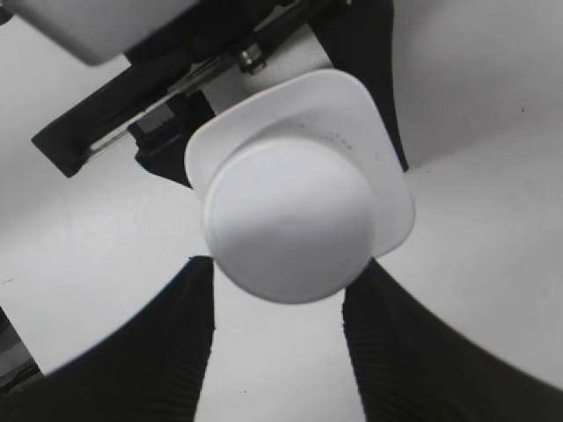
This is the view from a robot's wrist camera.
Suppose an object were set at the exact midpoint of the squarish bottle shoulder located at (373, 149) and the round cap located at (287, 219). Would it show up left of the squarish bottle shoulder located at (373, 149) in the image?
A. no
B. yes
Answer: B.
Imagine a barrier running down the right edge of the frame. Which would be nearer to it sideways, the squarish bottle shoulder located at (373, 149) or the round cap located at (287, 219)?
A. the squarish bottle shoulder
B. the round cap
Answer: A.
